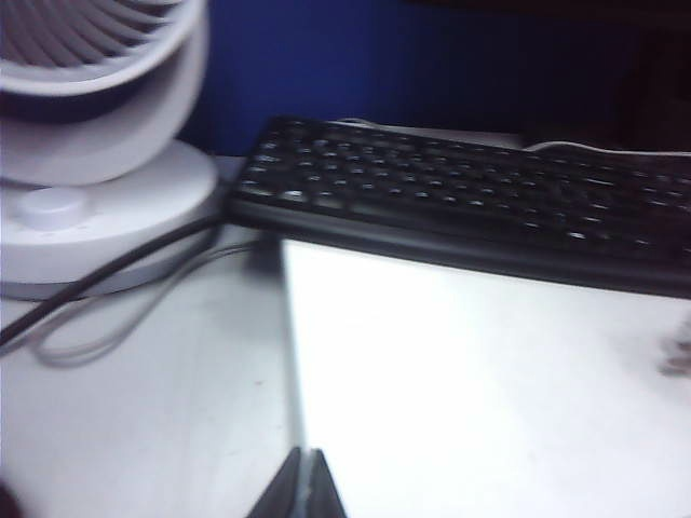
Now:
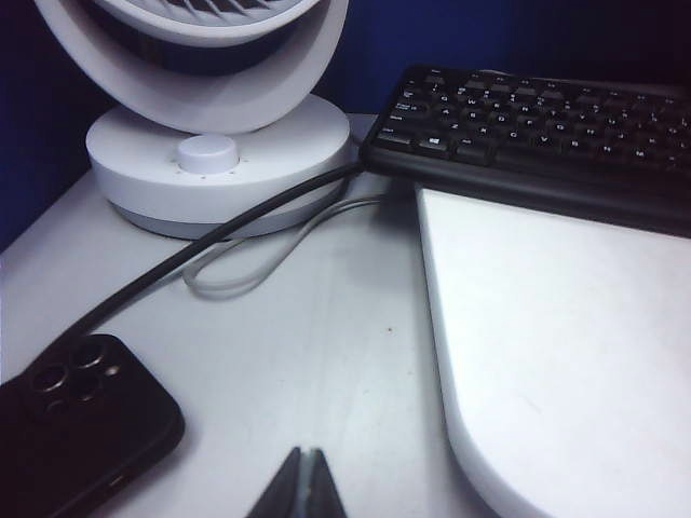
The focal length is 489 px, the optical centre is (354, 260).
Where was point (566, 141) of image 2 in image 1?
[416, 193]
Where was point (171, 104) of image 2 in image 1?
[12, 154]
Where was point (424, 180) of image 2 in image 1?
[287, 231]
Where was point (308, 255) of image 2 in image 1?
[173, 309]
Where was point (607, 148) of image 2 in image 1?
[451, 198]
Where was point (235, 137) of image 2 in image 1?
[87, 189]
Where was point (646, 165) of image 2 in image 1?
[482, 213]
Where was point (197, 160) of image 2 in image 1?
[41, 216]
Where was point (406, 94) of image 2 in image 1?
[269, 145]
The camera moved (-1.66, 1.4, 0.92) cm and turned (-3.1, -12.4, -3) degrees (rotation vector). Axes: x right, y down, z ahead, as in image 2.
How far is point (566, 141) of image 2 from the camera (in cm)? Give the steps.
Same point in image 1: (416, 193)
Lens distortion: small
Corrected for the turn = (416, 193) rotated by (3.1, 12.4, 3) degrees = (534, 168)
Parallax in x = 534 - 566 = -32 px
Pixels from centre = 534 - 354 = 180 px
Depth = (focal length * move right - pixels from centre * move ahead) / parallax = (489 * (-1.66) - 180 * 0.92) / (-32) = (-811.74 - 165.6) / (-32) = -977.34 / (-32) = 30.5 cm
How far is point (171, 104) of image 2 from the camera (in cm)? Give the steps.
Same point in image 1: (12, 154)
Lens distortion: small
Corrected for the turn = (12, 154) rotated by (3.1, 12.4, 3) degrees = (153, 126)
Parallax in y = 126 - 104 = 22 px
Pixels from centre = 126 - 260 = -134 px
Depth = (focal length * move down - pixels from centre * move ahead) / parallax = (489 * 1.4 - (-134) * 0.92) / 22 = (684.6 - (-123.28)) / 22 = 807.88 / 22 = 36.7 cm
